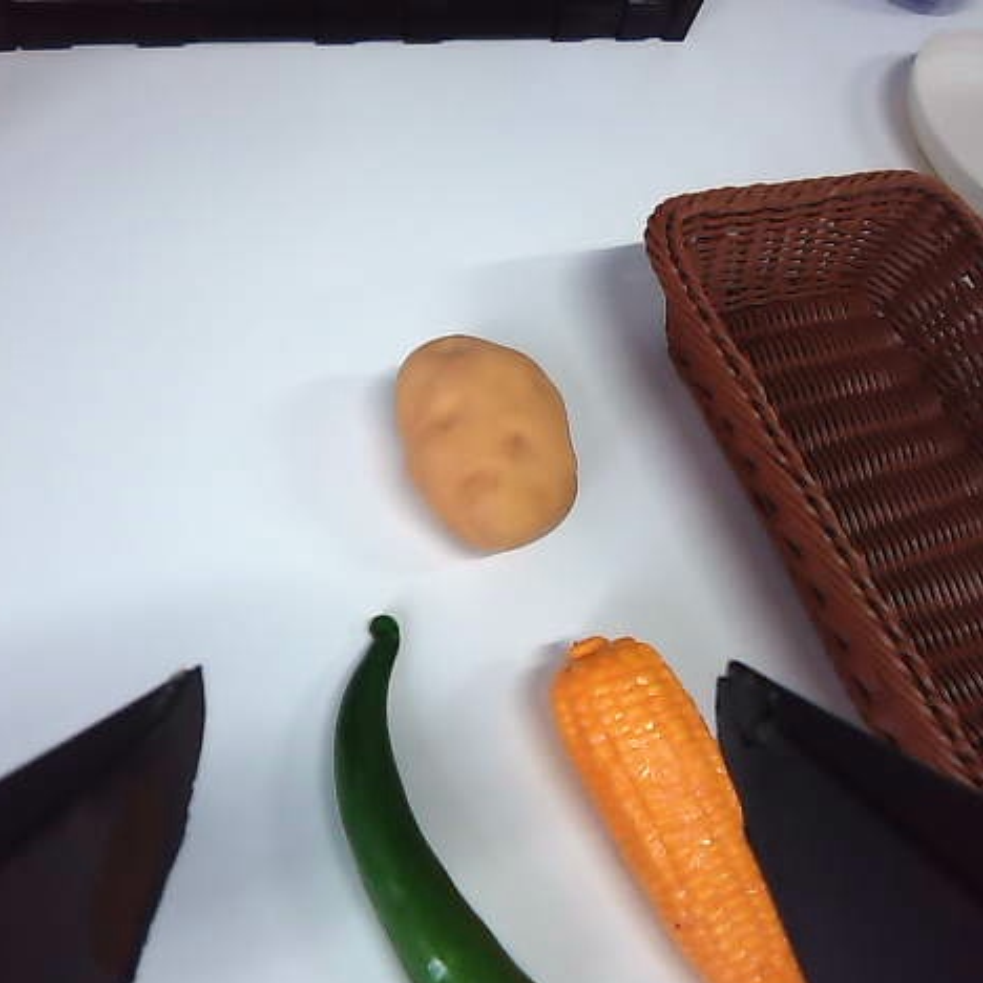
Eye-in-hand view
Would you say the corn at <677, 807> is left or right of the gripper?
right
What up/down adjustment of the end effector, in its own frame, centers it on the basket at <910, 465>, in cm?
down: 6.8 centimeters
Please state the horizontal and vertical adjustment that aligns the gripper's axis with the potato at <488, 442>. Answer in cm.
right: 0.9 centimeters, down: 2.8 centimeters
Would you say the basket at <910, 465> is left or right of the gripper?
right
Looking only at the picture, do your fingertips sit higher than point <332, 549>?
no
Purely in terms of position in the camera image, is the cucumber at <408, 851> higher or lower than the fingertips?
lower
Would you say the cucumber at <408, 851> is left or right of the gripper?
left
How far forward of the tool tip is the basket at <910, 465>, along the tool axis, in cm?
31.2 centimeters
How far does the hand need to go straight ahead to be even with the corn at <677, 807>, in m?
0.135 meters
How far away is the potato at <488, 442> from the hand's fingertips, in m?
0.219 meters
